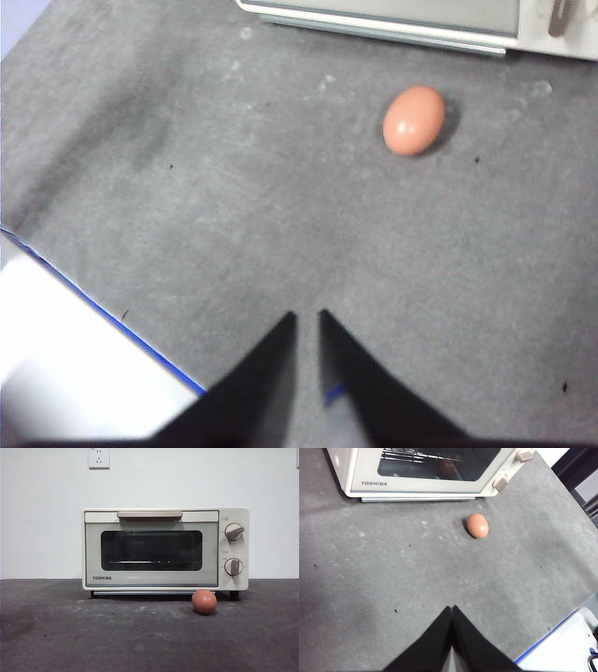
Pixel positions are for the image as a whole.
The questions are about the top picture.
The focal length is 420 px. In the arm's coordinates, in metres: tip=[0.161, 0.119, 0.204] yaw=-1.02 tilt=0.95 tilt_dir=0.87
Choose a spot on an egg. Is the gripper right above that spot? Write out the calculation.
Egg: pixel (413, 120)
Spot straight below the gripper: (422, 400)
Error right in the image ≈ 0.024 m, ignoring height (the point only appears left of the landing spot because of the viewpoint)
Error up in the image ≈ 0.193 m
Image right, in the arm's axes = (cos(yaw), sin(yaw)) = (cos(-1.02), sin(-1.02)) = (0.523, -0.852)
Image up, in the arm's axes = (-sin(yaw), cos(yaw)) = (0.852, 0.523)
Move = error right × image right + error up × image up = 0.024 × (0.523, -0.852) + 0.193 × (0.852, 0.523) = (0.177, 0.080) m
New position = tip + move = (0.161, 0.119) + (0.177, 0.080) = (0.338, 0.199) m
Length of the move = √(0.177² + 0.080²) = 0.194 m
Lined up (within 0.02 m)? 0.194 ≥ 0.02, so no
